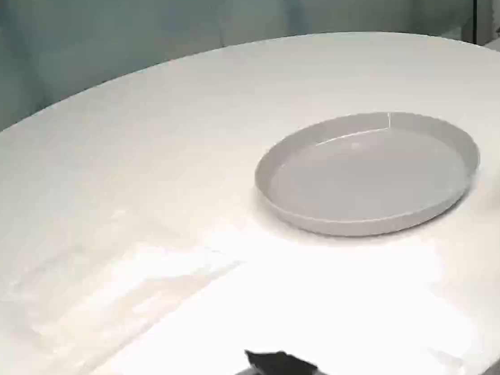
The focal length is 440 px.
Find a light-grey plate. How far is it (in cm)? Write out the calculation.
Position in the image: (360, 174)
Opposite edges: (257, 186), (478, 162)
Size in pixels = √((478 - 257)² + (186 - 162)²) = 222 px
Real size ≈ 18.2 cm
Distance = focal length · real size / size in pixels = 440 · 18.2 / 222 = 36.1 cm
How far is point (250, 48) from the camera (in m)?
0.84
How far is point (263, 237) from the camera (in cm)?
33.4
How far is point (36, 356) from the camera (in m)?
0.28
